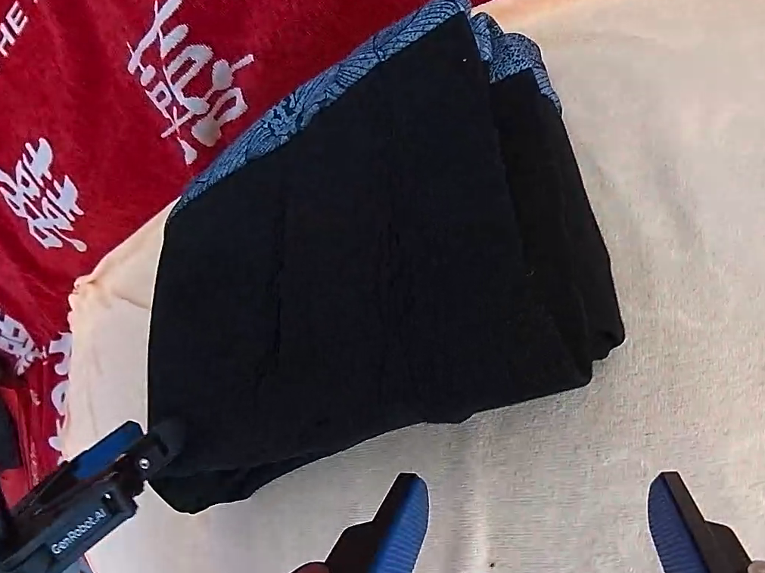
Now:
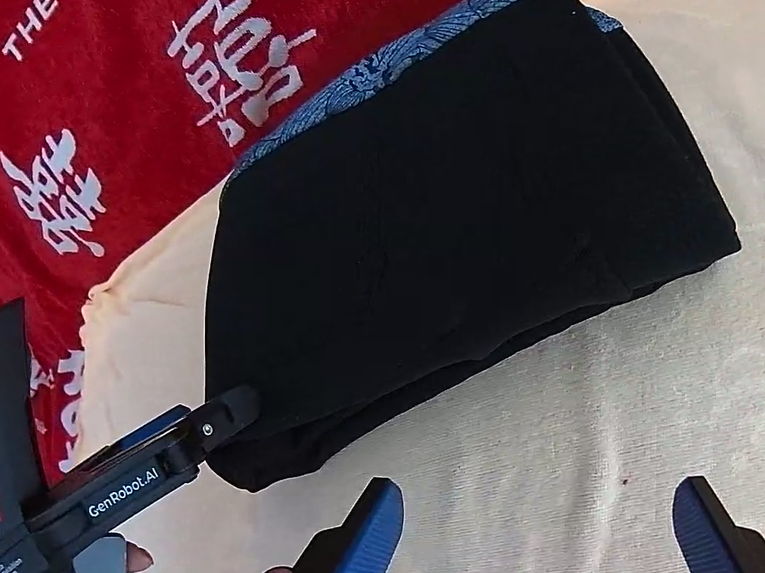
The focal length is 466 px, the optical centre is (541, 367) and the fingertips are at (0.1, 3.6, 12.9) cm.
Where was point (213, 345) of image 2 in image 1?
[153, 373]
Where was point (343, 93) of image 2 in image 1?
[262, 137]
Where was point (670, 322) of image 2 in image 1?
[550, 415]
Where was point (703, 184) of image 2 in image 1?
[544, 300]
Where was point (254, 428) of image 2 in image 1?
[183, 463]
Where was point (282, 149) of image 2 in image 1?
[209, 192]
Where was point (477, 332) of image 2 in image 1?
[352, 415]
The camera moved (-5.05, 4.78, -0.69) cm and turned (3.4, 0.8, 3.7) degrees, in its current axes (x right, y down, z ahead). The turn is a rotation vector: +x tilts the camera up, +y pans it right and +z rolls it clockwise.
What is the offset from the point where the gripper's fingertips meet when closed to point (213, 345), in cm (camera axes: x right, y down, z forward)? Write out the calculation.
Same point in image 1: (153, 373)
Lens distortion: too large to triangulate
Depth by eye ≈ 20.4 cm
Right of the camera ≈ -17.5 cm
Down from the camera ≈ -1.1 cm
Offset = (right, down, depth) − fingertips = (-17.5, -1.1, 20.4) − (0.1, 3.6, 12.9) = (-17.6, -4.7, 7.5) cm
Would closing now pinch that exact spot? no
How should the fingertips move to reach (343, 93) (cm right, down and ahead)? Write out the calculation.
Same point in image 1: (262, 137)
Lens distortion: too large to triangulate
Depth by eye ≈ 20.3 cm
Right of the camera ≈ -10.7 cm
Down from the camera ≈ -14.8 cm
Offset = (right, down, depth) − fingertips = (-10.7, -14.8, 20.3) − (0.1, 3.6, 12.9) = (-10.8, -18.4, 7.4) cm
Would closing now pinch that exact spot? no
